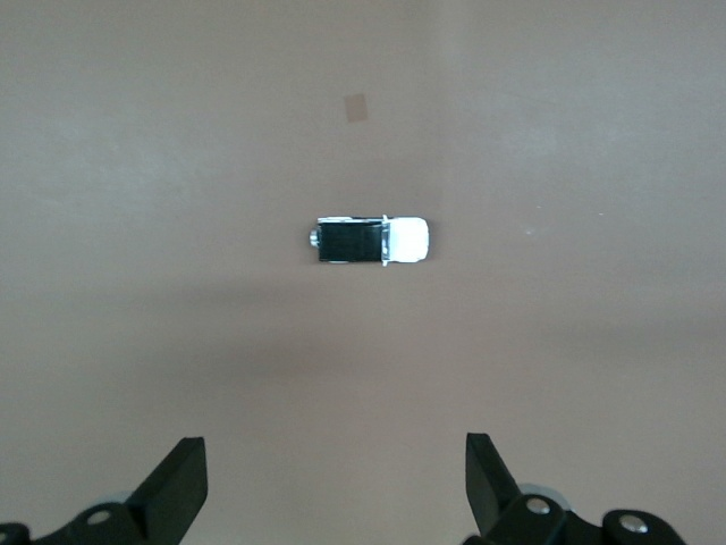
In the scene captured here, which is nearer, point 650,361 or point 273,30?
point 273,30

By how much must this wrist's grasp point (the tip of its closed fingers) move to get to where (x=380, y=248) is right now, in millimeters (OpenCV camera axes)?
(26, -95, 328)

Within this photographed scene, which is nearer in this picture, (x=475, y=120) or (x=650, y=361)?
(x=475, y=120)

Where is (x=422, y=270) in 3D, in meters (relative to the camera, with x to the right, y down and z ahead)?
(0.067, -0.008, 0.527)

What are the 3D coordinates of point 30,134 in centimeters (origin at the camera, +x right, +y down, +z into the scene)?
(-40.7, -17.3, 52.7)

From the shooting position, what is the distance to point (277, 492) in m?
0.591

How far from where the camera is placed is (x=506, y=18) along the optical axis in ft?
1.550

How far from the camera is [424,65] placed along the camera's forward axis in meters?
0.486

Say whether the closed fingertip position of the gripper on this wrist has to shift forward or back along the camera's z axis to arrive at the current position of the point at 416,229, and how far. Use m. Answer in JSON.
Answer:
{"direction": "forward", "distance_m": 0.344}

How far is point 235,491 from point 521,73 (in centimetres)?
63.3

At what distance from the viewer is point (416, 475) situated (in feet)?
1.884

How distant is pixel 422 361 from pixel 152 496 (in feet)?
1.485

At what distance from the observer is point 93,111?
1.699 feet

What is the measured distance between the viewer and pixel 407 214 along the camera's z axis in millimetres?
517

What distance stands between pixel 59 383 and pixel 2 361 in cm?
8.0

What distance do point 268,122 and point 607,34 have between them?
0.384 m

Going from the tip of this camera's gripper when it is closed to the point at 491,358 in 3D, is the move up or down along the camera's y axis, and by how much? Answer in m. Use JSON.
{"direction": "down", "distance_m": 0.037}

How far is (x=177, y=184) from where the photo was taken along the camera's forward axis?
0.527m

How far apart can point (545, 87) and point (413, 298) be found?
278 millimetres

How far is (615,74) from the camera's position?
475 millimetres

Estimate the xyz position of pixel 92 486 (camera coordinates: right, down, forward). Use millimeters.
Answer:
(-382, 291, 607)

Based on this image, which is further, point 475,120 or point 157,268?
point 157,268

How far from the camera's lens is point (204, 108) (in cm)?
50.9

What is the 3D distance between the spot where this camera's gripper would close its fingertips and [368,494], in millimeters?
477

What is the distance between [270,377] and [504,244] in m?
0.333
